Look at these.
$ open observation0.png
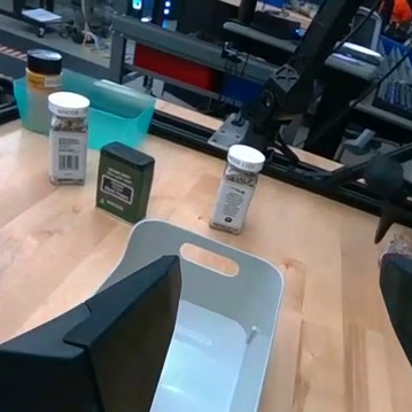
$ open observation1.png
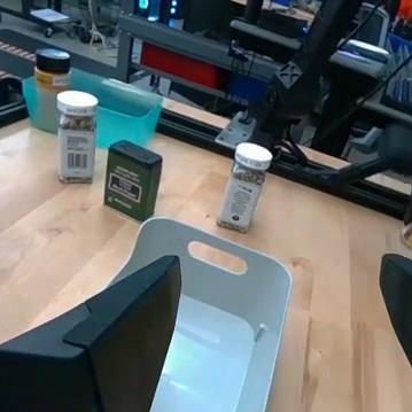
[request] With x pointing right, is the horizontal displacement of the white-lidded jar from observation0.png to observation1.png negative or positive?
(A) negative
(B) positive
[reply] A
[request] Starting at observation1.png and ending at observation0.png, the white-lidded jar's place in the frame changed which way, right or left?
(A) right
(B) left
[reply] A
